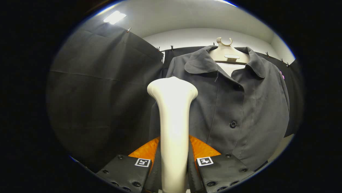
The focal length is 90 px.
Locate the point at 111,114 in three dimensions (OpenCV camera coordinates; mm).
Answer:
(-428, 142, 520)

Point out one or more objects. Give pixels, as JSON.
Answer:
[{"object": "garment steamer", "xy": [174, 126]}]

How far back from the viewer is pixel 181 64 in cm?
27.9

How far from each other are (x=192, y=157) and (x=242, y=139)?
161mm

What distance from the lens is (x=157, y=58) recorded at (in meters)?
1.173

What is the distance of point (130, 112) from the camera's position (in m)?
0.684

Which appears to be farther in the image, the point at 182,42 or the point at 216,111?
the point at 182,42

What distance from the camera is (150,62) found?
101.7 centimetres

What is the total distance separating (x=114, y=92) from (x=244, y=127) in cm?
73.5

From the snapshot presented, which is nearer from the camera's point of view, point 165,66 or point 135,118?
point 135,118

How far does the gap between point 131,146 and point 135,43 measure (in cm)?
118.5

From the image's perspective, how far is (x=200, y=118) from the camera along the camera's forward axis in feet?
0.651

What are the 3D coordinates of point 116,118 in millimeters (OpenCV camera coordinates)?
(-406, 184, 556)

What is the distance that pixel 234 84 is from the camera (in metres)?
0.172

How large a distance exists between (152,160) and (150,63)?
112.9 cm

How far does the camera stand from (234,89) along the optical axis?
0.173m

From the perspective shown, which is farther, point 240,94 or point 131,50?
point 131,50

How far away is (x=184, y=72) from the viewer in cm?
25.7
